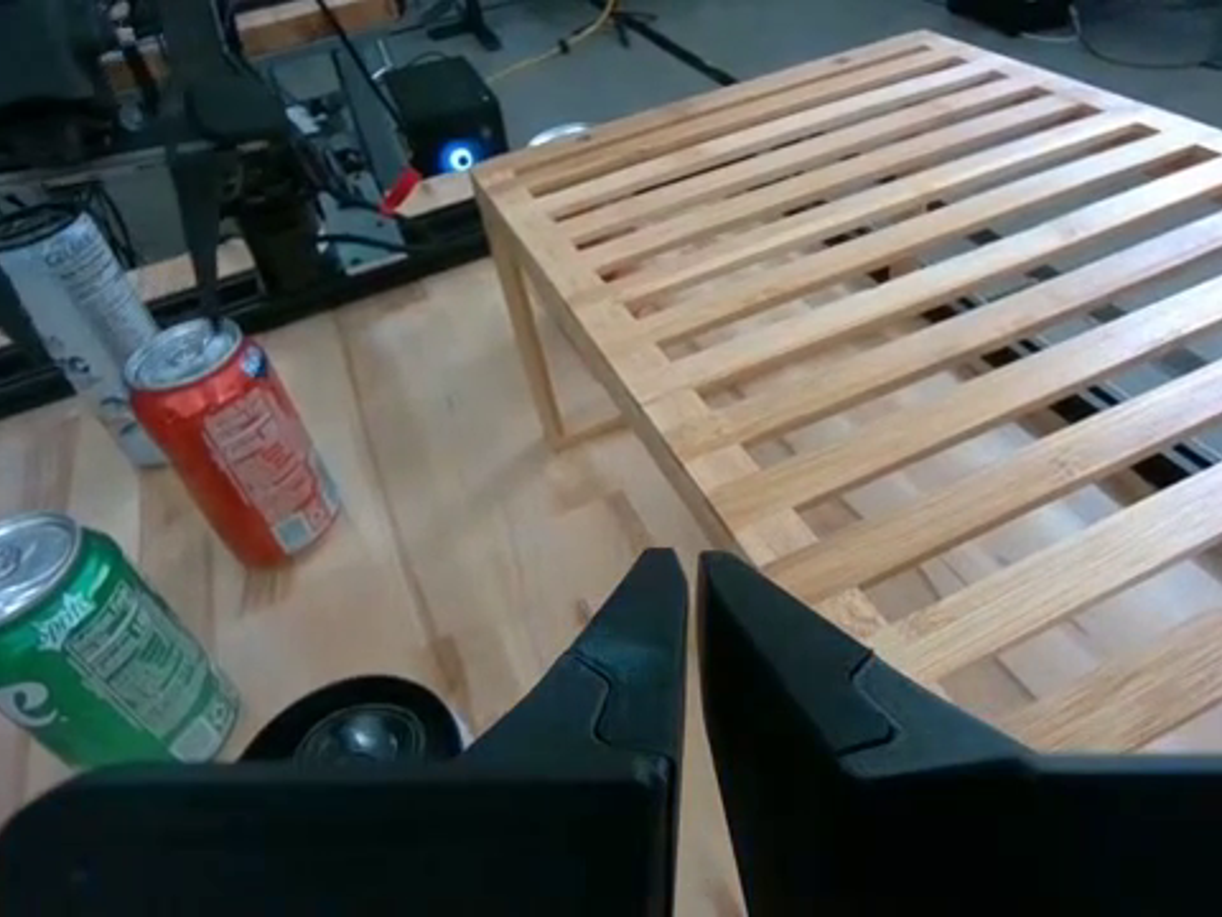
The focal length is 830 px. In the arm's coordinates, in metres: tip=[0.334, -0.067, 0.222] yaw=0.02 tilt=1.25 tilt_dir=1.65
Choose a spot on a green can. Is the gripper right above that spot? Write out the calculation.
Green can: pixel (62, 635)
Going straight down, the gripper lands at: (742, 822)
Gap right in the picture: about -0.230 m
Gap up in the picture: about 0.107 m
Picture right, in the arm's axes = (cos(yaw), sin(yaw)) = (cos(0.02), sin(0.02)) = (1.000, 0.020)
Picture up, in the arm's axes = (-sin(yaw), cos(yaw)) = (-0.020, 1.000)
Move = gap right * picture right + gap up * picture up = -0.230 * (1.000, 0.020) + 0.107 * (-0.020, 1.000) = (-0.232, 0.102) m
Target = tip + move = (0.334, -0.067) + (-0.232, 0.102) = (0.102, 0.035) m
Length of the move = sqrt((-0.232)^2 + 0.102^2) = 0.253 m
Lined up (within 0.02 m)? 0.253 >= 0.02, so no
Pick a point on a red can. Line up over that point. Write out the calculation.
Red can: pixel (215, 411)
Going straight down, the gripper lands at: (742, 822)
Gap right in the picture: about -0.223 m
Gap up in the picture: about 0.233 m
Picture right, in the arm's axes = (cos(yaw), sin(yaw)) = (cos(0.02), sin(0.02)) = (1.000, 0.020)
Picture up, in the arm's axes = (-sin(yaw), cos(yaw)) = (-0.020, 1.000)
Move = gap right * picture right + gap up * picture up = -0.223 * (1.000, 0.020) + 0.233 * (-0.020, 1.000) = (-0.228, 0.229) m
Target = tip + move = (0.334, -0.067) + (-0.228, 0.229) = (0.106, 0.162) m
Length of the move = sqrt((-0.228)^2 + 0.229^2) = 0.323 m
Already lined up (within 0.02 m)? 0.323 >= 0.02, so no
